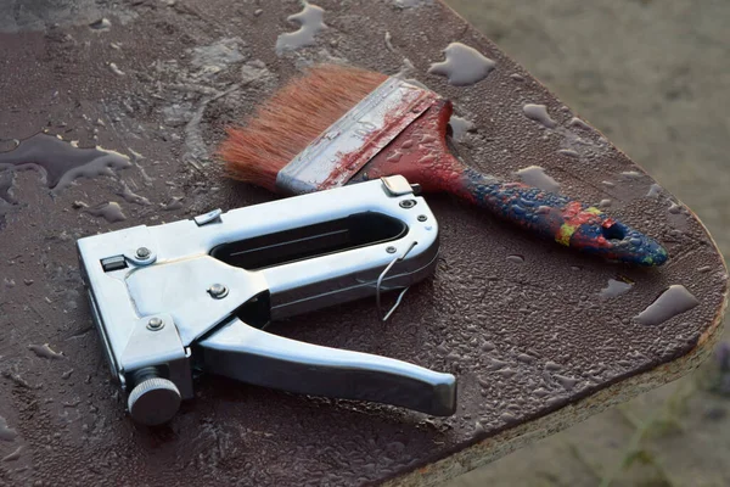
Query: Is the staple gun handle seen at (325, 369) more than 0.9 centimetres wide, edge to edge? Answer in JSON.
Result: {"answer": true}
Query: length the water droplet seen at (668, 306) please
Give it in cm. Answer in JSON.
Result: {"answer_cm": 2.8}
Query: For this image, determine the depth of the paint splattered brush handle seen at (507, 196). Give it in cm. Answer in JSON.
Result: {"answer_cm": 69.8}
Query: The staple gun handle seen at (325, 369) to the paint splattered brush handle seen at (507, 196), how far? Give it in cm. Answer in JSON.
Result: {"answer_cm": 14.6}
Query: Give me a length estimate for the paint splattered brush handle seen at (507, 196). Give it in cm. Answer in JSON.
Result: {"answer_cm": 14.0}
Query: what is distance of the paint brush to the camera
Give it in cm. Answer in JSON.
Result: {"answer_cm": 72.1}
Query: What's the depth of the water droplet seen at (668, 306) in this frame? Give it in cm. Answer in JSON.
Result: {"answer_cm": 66.9}
